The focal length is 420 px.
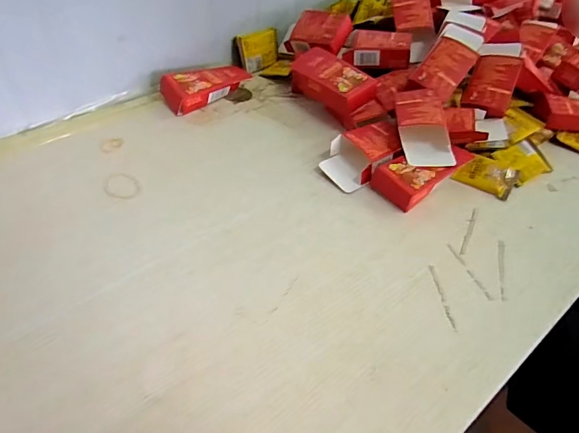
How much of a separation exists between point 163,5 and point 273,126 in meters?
0.26

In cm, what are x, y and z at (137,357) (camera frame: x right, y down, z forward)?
(-15.3, 14.2, 42.5)

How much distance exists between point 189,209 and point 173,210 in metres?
0.02

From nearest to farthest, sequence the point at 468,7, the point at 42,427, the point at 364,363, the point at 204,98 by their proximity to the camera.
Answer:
the point at 42,427
the point at 364,363
the point at 204,98
the point at 468,7

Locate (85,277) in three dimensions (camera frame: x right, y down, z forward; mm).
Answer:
(-240, 72, 495)

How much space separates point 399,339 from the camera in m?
0.46

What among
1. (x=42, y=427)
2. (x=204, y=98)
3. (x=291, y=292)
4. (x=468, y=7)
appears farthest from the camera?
(x=468, y=7)

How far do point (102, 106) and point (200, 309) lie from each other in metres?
0.42

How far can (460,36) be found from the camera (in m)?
0.72

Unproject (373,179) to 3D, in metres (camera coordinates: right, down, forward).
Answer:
(0.122, -0.054, 0.614)

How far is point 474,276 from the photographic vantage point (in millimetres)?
531

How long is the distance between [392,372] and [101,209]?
16.58 inches

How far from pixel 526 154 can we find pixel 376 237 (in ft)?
1.04

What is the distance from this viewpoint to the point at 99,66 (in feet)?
2.22

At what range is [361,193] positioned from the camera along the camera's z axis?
612 mm

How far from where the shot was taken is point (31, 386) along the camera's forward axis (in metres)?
0.40

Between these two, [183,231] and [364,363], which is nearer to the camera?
[364,363]

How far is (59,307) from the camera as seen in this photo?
462 millimetres

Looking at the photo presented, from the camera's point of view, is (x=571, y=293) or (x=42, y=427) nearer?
(x=42, y=427)

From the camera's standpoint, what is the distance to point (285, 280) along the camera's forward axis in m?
0.50

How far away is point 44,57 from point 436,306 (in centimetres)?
65.1

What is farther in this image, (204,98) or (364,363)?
(204,98)

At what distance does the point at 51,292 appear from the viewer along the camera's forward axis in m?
0.47
